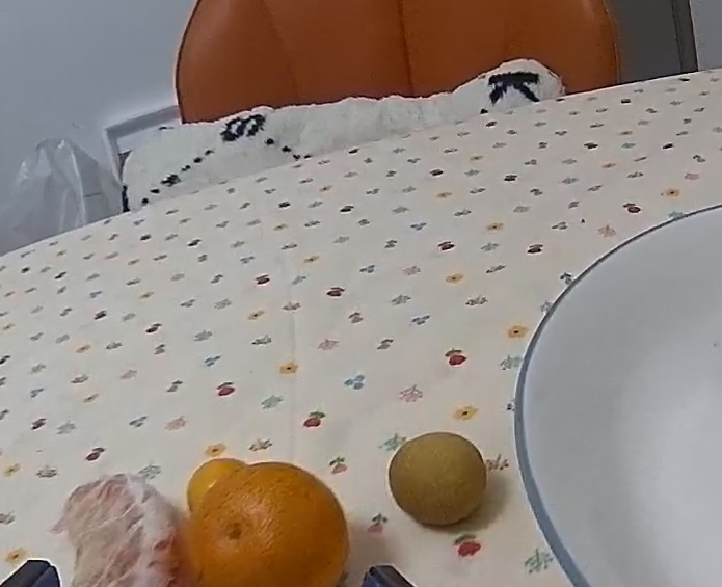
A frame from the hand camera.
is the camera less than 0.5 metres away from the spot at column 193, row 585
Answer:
Yes.
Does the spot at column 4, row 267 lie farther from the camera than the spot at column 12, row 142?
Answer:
No.
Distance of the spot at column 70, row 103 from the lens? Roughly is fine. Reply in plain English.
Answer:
The depth is 1.7 metres.
